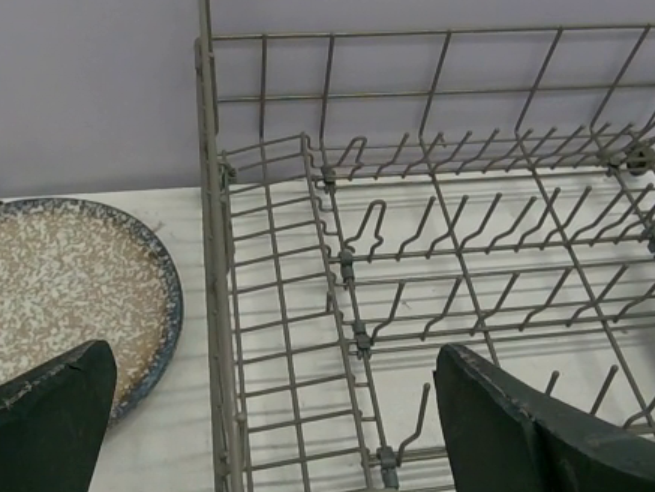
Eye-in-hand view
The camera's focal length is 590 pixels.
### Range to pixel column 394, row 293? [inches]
21.9

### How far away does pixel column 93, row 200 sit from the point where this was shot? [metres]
0.609

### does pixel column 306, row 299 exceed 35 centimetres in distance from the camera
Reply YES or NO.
YES.

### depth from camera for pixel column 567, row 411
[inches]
3.8

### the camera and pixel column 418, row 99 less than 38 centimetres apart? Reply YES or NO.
NO.

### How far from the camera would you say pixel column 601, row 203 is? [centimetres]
64.9

